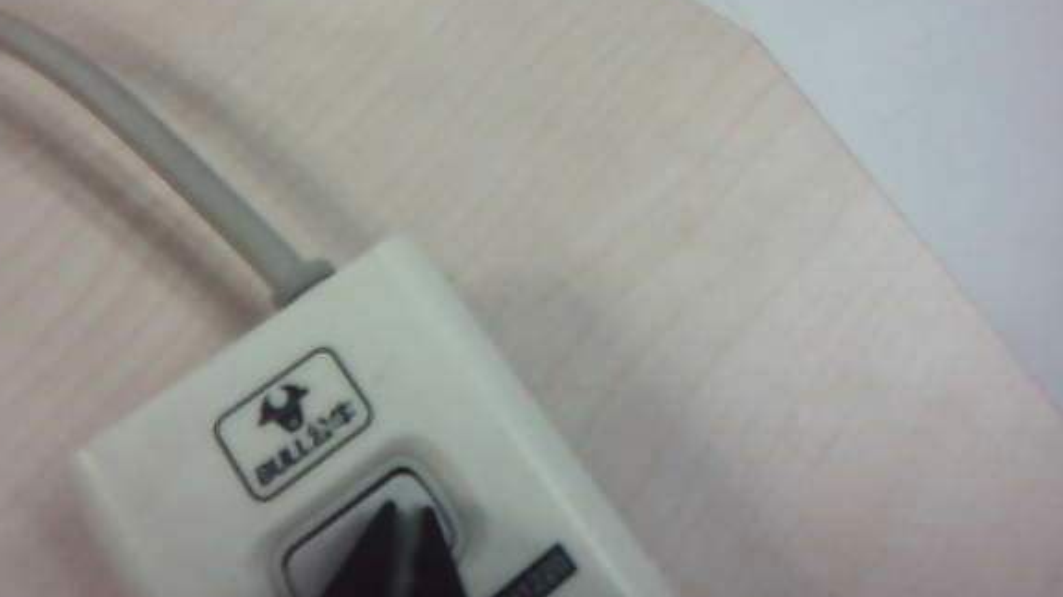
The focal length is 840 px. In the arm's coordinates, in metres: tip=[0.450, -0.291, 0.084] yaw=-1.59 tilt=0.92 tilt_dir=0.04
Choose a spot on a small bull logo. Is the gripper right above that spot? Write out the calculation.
Small bull logo: at (293, 422)
Where the gripper would land: (448, 531)
Offset right in the image ≈ -0.017 m
Offset up in the image ≈ 0.013 m
Image right, in the arm's axes = (cos(yaw), sin(yaw)) = (cos(-1.59), sin(-1.59)) = (-0.019, -1.000)
Image up, in the arm's axes = (-sin(yaw), cos(yaw)) = (1.000, -0.019)
Move = offset right * image right + offset up * image up = -0.017 * (-0.019, -1.000) + 0.013 * (1.000, -0.019) = (0.013, 0.017) m
Goal = tip + move = (0.450, -0.291) + (0.013, 0.017) = (0.463, -0.274) m
Length of the move = sqrt(0.013^2 + 0.017^2) = 0.021 m
Lined up (within 0.02 m)? 0.021 >= 0.02, so no
